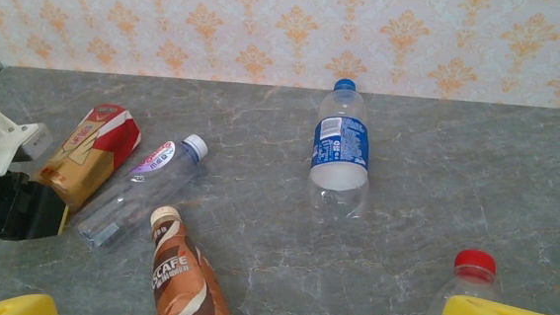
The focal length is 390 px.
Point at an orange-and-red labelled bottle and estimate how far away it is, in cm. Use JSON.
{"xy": [91, 151], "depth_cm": 46.7}
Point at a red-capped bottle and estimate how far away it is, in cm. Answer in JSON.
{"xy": [466, 281], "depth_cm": 33.4}
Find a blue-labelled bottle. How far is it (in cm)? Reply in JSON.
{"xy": [340, 147], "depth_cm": 43.1}
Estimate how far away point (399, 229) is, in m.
0.413
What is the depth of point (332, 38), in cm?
53.9
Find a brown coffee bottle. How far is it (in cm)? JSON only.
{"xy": [187, 284], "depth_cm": 33.3}
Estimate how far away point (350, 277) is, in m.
0.383
